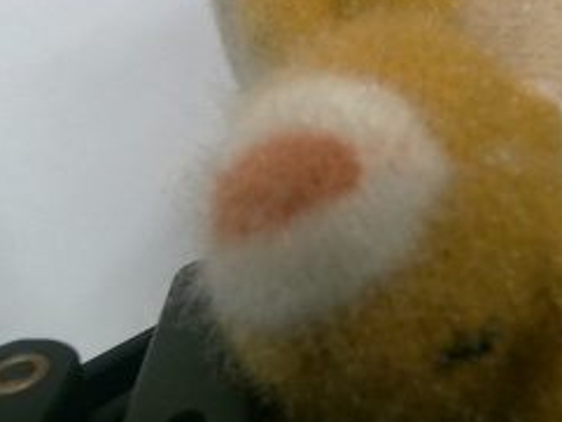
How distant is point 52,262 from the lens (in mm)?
196

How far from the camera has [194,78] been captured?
22.0cm

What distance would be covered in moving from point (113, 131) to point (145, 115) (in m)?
0.01

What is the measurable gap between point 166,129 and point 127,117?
0.056ft

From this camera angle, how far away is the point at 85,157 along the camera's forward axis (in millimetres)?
210

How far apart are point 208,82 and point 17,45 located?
8.4 centimetres

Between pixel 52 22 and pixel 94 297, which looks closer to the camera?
pixel 94 297

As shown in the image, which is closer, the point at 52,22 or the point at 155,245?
the point at 155,245

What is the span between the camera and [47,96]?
220mm

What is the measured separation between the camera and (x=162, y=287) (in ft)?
0.63

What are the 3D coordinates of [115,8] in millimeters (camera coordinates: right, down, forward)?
(-73, -90, 234)

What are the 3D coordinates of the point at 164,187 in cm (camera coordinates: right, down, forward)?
(-4.5, -0.9, 20.4)

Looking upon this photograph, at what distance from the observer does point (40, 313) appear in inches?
7.48

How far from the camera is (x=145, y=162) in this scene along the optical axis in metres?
0.21

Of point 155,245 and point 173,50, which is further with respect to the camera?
point 173,50

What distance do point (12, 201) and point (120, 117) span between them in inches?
2.02

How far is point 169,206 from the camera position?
20.1 centimetres
